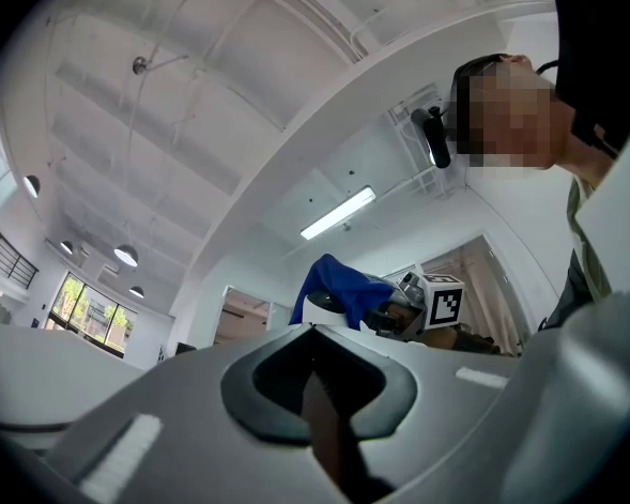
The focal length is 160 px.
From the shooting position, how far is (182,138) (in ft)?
5.409

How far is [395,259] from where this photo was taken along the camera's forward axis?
2375mm

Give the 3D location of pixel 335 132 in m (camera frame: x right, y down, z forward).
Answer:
(0.102, -0.596, 0.687)

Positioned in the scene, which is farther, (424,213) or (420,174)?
(424,213)

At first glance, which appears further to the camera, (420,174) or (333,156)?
(333,156)

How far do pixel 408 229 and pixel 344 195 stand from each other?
1249mm

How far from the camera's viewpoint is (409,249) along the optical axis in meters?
2.302

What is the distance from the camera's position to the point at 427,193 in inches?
96.78

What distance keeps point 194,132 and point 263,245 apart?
7.952ft

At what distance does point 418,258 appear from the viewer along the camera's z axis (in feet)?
7.024

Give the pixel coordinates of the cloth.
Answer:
(339, 287)

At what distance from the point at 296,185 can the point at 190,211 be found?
2137 mm

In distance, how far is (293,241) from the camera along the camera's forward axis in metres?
3.775

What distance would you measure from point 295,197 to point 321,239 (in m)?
1.188

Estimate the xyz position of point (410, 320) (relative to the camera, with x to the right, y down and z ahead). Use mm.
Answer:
(142, 103, 212)

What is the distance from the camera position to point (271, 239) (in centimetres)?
359.3

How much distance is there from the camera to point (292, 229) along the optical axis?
136.41 inches

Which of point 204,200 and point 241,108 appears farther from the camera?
point 204,200
